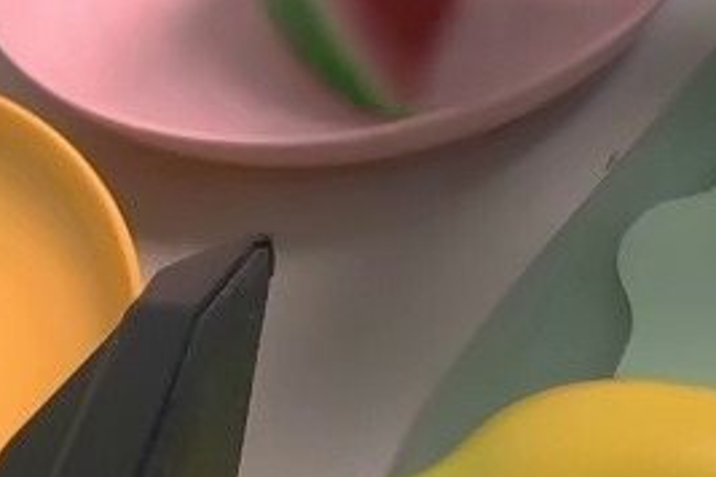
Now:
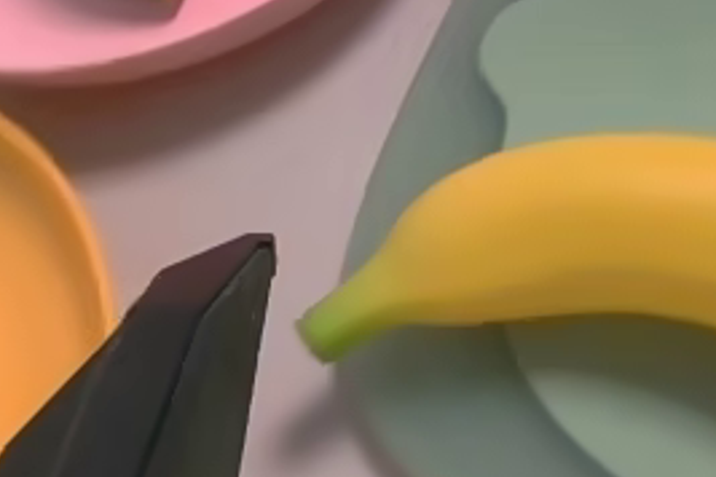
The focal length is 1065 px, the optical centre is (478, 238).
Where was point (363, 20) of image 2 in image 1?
[503, 170]
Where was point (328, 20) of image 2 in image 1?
[466, 159]
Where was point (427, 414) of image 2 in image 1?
out of view
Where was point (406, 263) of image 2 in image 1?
out of view
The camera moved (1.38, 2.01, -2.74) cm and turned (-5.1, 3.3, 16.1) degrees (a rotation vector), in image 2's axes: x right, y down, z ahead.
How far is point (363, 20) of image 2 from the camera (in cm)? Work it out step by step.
Match in image 1: (503, 170)
Lens distortion: small
Corrected for the turn = (503, 170) rotated by (5.1, -3.3, -16.1) degrees = (409, 79)
Disparity in y = 79 - 20 = 59 px
Pixels from centre = 79 - 238 = -159 px
Depth = (focal length * move down - pixels from centre * move ahead) / disparity = (1065 * 2.01 - (-159) * (-2.74)) / 59 = (2140.65 - 435.66) / 59 = 1704.99 / 59 = 28.9 cm
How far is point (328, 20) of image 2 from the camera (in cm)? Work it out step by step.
Match in image 1: (466, 159)
Lens distortion: small
Corrected for the turn = (466, 159) rotated by (5.1, -3.3, -16.1) degrees = (370, 79)
Disparity in y = 79 - 20 = 59 px
Pixels from centre = 79 - 238 = -159 px
Depth = (focal length * move down - pixels from centre * move ahead) / disparity = (1065 * 2.01 - (-159) * (-2.74)) / 59 = (2140.65 - 435.66) / 59 = 1704.99 / 59 = 28.9 cm
